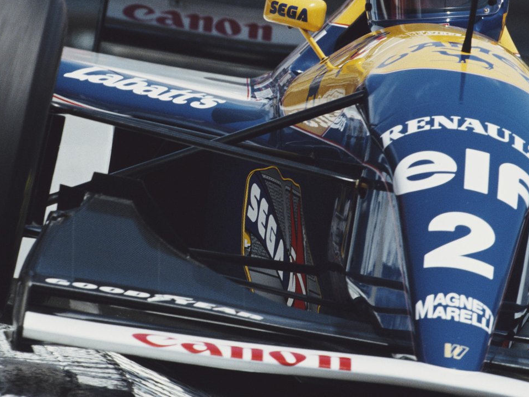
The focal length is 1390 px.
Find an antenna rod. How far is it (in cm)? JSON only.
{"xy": [472, 12], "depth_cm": 241.3}
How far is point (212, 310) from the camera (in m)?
2.11
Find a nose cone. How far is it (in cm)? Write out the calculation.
Location: (458, 198)
Endpoints: (458, 74), (460, 369)
Size in pixels = sqrt((460 - 458)^2 + (369 - 74)^2) = 295 px
True size: about 46.5 cm
Distance from the camera = focal length * true size / size in pixels = 1390 * 46.5 / 295 = 219.1 cm
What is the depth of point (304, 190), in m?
2.63
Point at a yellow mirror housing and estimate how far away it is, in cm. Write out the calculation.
Location: (295, 10)
Endpoints: (265, 3), (324, 17)
Size in pixels = sqrt((324 - 265)^2 + (17 - 3)^2) = 61 px
True size: about 12.4 cm
Distance from the camera = focal length * true size / size in pixels = 1390 * 12.4 / 61 = 282.6 cm
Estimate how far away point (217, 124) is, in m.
2.89
